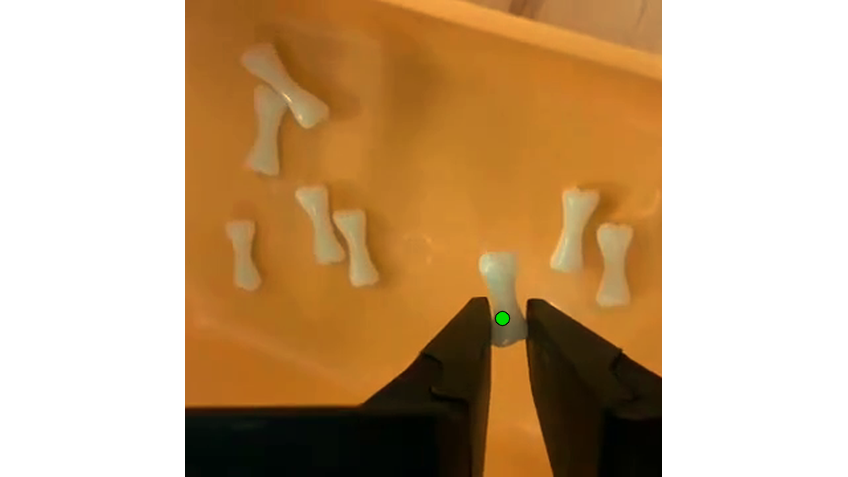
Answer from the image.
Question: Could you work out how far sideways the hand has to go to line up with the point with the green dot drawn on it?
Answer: Left 0.1 inches.

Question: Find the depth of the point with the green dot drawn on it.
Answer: About 4.0 inches.

